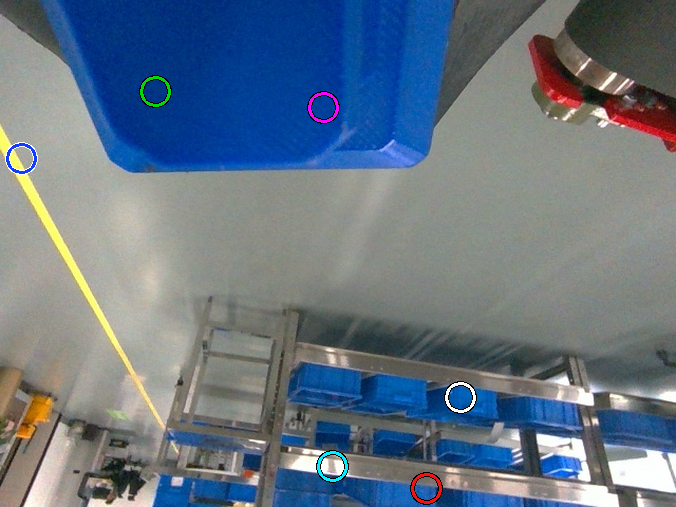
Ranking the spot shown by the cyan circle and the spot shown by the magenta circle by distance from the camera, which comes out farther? Of the two, the spot shown by the cyan circle and the spot shown by the magenta circle, the farther is the spot shown by the cyan circle.
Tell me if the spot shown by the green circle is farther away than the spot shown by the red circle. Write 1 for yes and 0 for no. 0
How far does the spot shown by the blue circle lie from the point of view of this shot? The spot shown by the blue circle lies at roughly 1.70 metres from the camera.
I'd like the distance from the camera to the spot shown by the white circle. The camera sees the spot shown by the white circle at a depth of 2.51 metres.
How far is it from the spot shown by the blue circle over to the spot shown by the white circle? A straight line from the spot shown by the blue circle to the spot shown by the white circle would be 2.50 metres long.
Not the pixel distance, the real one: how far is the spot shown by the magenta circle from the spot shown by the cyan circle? The distance from the spot shown by the magenta circle to the spot shown by the cyan circle is 2.32 metres.
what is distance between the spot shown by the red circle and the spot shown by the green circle The spot shown by the red circle and the spot shown by the green circle are 2.54 metres apart.
